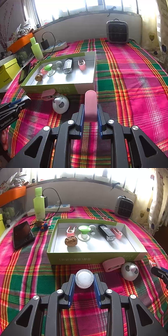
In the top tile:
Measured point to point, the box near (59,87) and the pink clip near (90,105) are 92 mm apart.
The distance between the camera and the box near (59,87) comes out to 170 mm.
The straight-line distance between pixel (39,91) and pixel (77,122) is 173 mm.
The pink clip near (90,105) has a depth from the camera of 108 mm.
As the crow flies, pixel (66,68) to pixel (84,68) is 56 mm.
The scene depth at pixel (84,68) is 241 mm.
